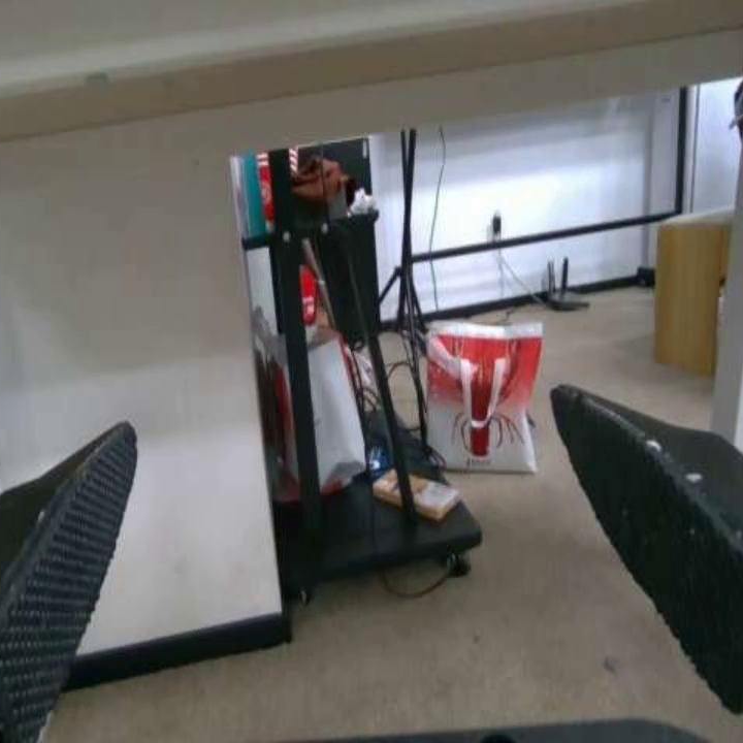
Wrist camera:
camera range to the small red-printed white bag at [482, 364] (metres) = 1.3
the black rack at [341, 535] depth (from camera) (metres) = 1.1
